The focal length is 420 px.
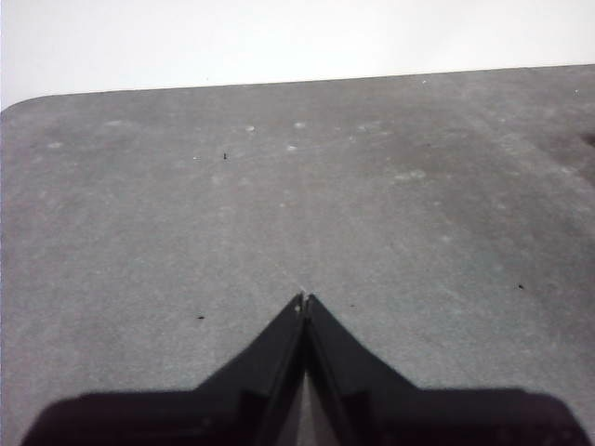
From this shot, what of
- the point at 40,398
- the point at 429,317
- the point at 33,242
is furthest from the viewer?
the point at 33,242

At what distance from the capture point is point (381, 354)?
24.9 centimetres

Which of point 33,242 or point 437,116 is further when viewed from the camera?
point 437,116

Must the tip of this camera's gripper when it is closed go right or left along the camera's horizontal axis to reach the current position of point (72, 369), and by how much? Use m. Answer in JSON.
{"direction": "left", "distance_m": 0.133}

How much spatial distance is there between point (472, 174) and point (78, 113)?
1.747 ft

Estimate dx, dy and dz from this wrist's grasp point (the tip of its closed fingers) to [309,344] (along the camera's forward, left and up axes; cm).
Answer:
(-2.5, -0.1, -0.4)

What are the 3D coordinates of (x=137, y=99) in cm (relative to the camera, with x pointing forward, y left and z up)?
(64.9, 25.6, 19.0)

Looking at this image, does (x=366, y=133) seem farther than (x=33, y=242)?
Yes

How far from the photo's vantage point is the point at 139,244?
0.341 metres

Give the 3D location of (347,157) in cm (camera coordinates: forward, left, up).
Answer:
(46.7, -4.7, 7.3)

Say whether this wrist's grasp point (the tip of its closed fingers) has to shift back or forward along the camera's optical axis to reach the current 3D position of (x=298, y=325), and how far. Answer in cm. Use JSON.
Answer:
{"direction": "back", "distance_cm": 2.4}

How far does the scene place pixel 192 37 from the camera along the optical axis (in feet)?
2.100

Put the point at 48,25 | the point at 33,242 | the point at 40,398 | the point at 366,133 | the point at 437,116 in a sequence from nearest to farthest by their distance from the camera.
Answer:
1. the point at 40,398
2. the point at 33,242
3. the point at 366,133
4. the point at 437,116
5. the point at 48,25

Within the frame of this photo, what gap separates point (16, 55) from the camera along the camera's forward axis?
0.624 m

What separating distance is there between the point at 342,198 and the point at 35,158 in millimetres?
355

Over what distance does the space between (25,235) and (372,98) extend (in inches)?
18.71

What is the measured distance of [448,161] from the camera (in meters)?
0.453

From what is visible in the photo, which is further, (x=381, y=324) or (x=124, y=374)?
(x=381, y=324)

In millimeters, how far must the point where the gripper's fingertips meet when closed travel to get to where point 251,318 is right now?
149

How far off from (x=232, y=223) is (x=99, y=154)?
8.81 inches

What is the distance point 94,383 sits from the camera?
0.236 metres

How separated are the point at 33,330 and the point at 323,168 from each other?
0.953ft

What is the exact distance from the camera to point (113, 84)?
66.5cm

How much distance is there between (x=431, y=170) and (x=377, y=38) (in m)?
0.335

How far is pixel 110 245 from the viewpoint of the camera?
341 millimetres

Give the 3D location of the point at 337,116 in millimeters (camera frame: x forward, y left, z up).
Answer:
(571, -44, 145)

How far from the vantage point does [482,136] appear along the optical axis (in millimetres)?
504
